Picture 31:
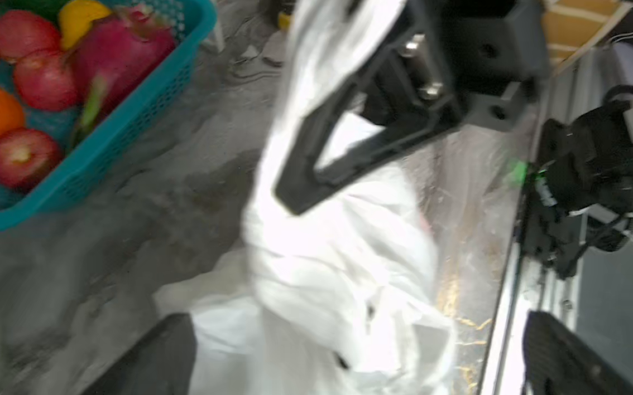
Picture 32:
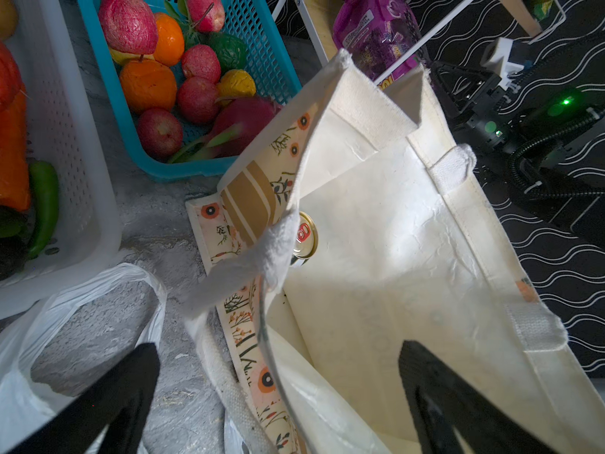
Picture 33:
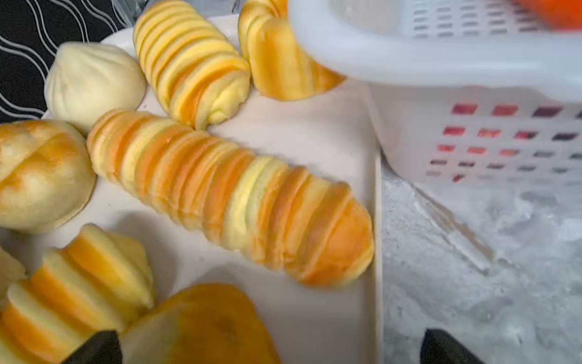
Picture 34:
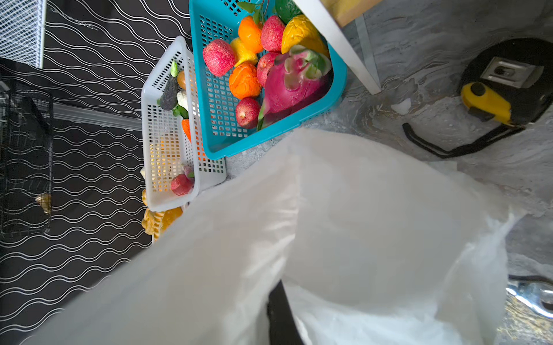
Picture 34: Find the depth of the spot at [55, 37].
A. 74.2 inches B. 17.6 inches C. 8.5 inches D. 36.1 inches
B.

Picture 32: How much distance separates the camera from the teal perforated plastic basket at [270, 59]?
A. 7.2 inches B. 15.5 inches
B.

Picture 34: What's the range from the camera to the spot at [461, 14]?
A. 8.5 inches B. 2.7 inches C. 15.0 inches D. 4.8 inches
A.

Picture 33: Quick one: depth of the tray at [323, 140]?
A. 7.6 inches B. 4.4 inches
A.

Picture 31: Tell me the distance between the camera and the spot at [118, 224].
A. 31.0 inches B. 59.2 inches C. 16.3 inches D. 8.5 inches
C.

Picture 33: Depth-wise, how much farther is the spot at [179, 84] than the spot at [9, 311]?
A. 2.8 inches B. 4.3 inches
A.

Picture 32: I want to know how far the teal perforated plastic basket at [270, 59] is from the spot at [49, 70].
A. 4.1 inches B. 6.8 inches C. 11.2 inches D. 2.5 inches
C.

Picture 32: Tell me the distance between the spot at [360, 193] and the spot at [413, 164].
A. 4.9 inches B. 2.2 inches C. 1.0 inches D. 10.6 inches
B.

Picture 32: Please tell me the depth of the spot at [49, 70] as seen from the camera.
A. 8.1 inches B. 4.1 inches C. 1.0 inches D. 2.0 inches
A.

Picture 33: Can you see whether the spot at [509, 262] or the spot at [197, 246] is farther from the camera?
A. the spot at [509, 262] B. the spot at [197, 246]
B.

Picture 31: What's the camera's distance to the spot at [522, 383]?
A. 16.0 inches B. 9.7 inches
A.

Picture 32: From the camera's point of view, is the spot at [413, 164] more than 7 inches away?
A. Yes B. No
A.

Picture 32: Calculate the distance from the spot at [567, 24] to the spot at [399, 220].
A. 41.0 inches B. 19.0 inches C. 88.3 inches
B.

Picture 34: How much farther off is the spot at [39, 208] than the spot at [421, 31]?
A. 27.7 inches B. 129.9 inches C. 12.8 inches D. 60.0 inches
C.

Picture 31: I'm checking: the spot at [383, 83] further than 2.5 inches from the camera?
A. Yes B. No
A.

